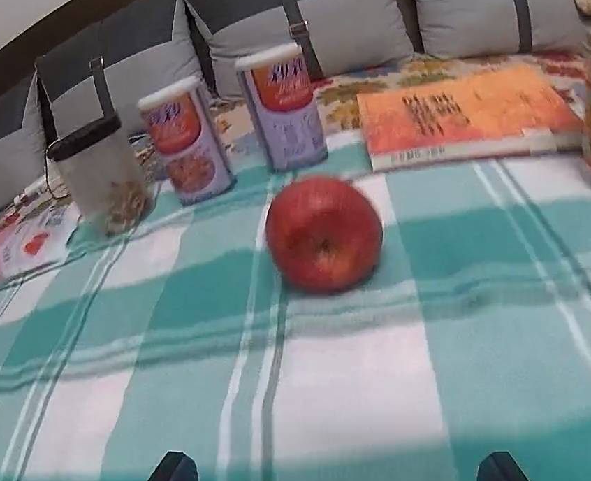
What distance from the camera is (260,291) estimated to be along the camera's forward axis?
276mm

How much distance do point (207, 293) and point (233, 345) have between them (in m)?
0.064

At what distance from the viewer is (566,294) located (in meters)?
0.197

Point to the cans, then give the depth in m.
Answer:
(283, 104), 0.390 m

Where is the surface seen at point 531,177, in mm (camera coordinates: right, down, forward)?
(183, -59, 304)

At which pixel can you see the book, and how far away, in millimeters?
(469, 115), 374 millimeters

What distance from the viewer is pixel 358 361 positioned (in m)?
0.203

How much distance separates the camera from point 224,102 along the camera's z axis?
1.194 meters

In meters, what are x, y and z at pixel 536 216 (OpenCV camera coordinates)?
(0.161, -0.024, 0.261)

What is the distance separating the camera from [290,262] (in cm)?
23.9

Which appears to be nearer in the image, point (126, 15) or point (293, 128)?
point (293, 128)

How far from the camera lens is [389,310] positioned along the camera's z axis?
226mm

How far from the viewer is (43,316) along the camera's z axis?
35.6 centimetres

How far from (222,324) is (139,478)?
0.107 meters

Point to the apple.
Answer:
(323, 231)

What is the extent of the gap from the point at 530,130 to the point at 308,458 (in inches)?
12.85

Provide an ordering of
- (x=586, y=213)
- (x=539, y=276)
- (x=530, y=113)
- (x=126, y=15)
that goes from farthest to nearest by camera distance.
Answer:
(x=126, y=15) > (x=530, y=113) > (x=586, y=213) > (x=539, y=276)

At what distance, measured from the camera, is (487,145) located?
33.9cm

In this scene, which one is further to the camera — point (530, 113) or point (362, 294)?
point (530, 113)

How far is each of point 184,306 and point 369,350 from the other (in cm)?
14.1
